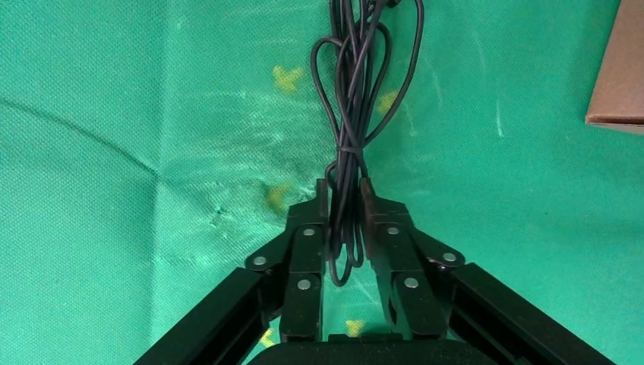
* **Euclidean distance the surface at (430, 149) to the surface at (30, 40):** 190 millimeters
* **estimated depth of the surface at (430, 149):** 186 millimeters
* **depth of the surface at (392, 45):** 166 millimeters
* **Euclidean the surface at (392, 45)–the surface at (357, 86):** 39 millimeters
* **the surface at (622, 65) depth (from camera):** 189 millimeters
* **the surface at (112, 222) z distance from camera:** 156 millimeters
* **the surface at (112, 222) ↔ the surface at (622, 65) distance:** 288 millimeters
